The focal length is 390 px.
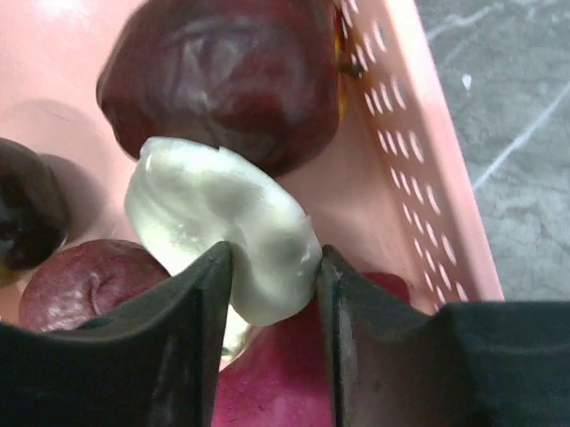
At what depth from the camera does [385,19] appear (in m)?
0.09

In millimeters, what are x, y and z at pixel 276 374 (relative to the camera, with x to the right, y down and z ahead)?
(-3, 61, 150)

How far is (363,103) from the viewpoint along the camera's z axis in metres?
0.15

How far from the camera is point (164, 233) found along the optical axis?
13.9 cm

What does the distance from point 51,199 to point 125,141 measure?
0.05m

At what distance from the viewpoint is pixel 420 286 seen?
0.565 feet

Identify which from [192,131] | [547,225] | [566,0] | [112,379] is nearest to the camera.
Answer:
[112,379]

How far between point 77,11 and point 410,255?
0.591 ft

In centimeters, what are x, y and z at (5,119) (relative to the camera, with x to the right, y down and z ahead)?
(-13.1, -4.4, 18.2)

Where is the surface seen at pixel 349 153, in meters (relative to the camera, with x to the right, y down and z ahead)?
(0.028, -0.026, 0.168)

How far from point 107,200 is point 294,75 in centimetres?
12.0

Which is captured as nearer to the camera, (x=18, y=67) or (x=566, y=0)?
(x=566, y=0)

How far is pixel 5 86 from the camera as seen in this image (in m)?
0.18

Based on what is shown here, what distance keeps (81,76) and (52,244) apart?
0.247 ft

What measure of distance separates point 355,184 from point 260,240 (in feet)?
0.21

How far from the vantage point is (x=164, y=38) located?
109 mm

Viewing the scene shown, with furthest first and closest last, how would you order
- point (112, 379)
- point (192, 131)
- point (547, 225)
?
point (547, 225) → point (192, 131) → point (112, 379)

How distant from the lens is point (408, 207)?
0.15m

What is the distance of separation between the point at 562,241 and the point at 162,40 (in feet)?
0.59

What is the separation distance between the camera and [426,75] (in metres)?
0.08

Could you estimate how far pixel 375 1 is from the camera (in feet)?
0.29

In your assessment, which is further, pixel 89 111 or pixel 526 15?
pixel 89 111
